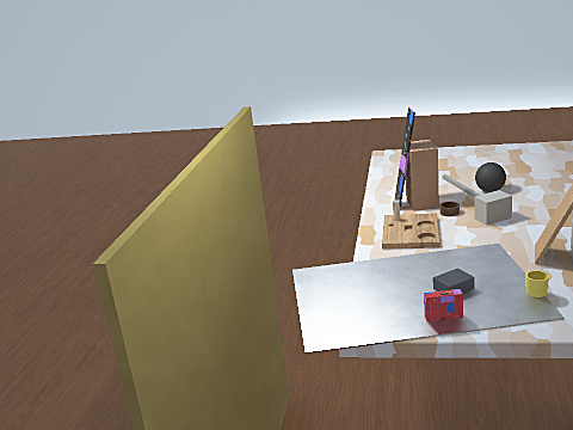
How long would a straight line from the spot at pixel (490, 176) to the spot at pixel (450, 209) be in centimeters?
14.3 centimeters
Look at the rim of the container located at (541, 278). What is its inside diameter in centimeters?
3.0 centimeters
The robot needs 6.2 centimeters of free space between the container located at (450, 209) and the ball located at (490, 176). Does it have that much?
Yes
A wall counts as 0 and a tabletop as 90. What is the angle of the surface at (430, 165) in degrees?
0 deg
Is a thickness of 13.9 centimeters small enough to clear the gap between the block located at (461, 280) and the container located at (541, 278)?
No
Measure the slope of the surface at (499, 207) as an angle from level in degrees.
89 deg
